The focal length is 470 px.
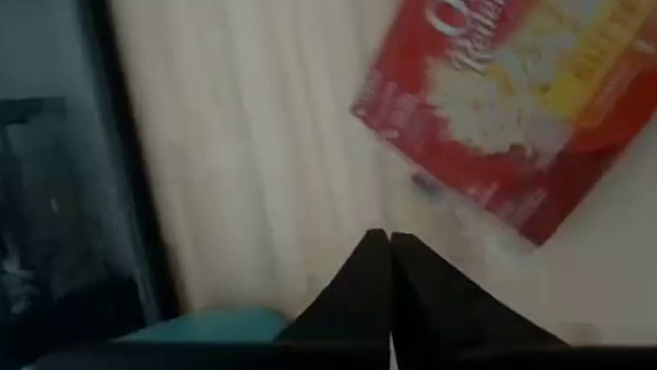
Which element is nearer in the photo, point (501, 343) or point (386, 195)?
point (501, 343)

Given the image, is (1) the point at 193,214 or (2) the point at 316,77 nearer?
(2) the point at 316,77

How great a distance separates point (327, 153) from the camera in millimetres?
258

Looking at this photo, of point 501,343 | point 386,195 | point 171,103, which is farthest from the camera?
point 171,103

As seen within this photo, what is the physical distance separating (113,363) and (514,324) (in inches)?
1.96

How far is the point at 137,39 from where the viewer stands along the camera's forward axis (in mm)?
347

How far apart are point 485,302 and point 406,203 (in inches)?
6.15

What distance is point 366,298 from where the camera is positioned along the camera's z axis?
71 millimetres

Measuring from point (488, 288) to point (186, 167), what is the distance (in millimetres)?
232

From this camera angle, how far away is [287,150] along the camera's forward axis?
276 mm

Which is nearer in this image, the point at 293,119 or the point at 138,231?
the point at 293,119

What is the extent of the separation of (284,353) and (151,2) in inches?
13.31

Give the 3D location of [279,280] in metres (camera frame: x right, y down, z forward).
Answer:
(-0.032, 0.063, 0.311)

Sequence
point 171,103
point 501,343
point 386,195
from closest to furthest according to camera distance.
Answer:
point 501,343 → point 386,195 → point 171,103

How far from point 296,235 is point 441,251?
102 millimetres

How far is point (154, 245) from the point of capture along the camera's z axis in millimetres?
394

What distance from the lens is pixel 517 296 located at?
197mm

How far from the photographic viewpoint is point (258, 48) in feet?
0.866

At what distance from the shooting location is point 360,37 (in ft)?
0.720

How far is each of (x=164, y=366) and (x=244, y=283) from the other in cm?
31.0

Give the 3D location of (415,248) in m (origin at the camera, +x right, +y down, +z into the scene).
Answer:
(0.017, 0.013, 0.093)

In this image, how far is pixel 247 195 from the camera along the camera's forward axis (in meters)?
0.310

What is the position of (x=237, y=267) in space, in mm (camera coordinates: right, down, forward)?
(-64, 58, 339)
